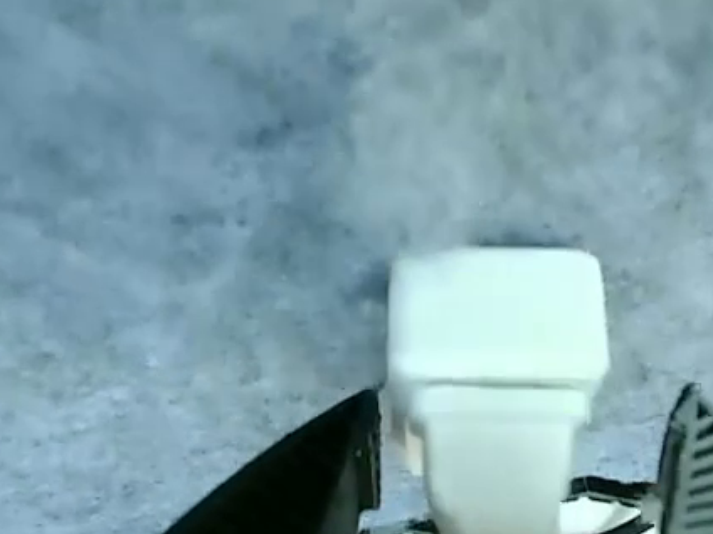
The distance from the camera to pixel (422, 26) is 79 millimeters.
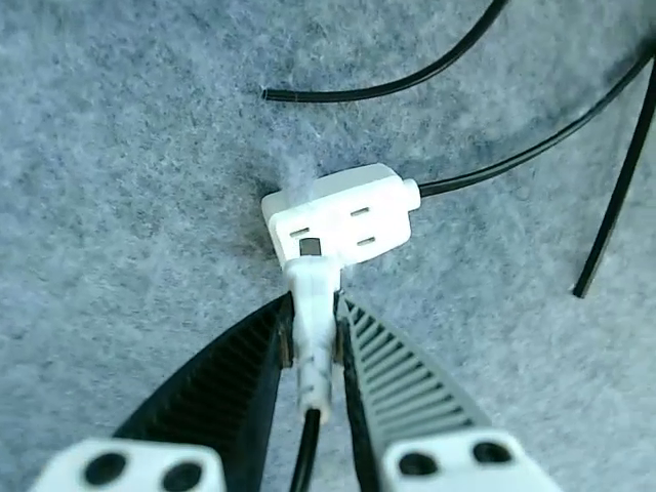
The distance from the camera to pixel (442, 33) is 164 millimeters.
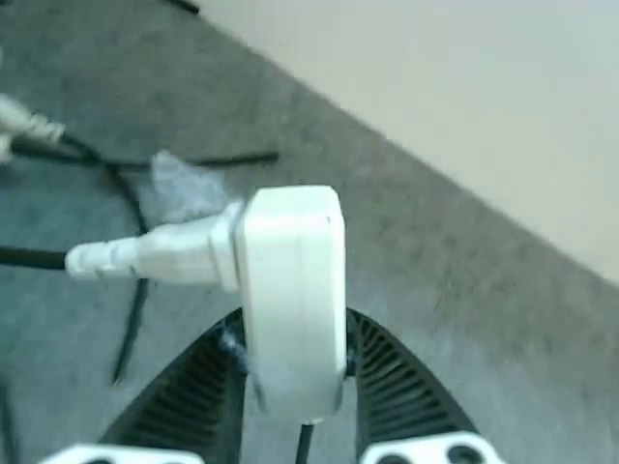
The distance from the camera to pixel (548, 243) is 351 millimeters.
